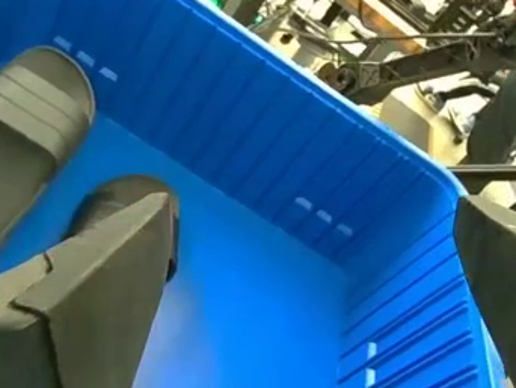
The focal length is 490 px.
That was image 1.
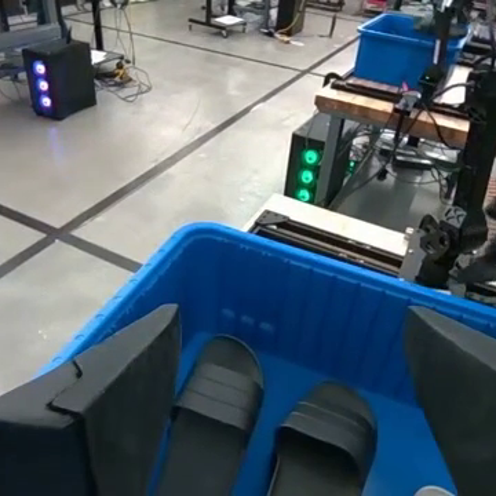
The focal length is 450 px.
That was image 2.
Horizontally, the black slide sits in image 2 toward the right.
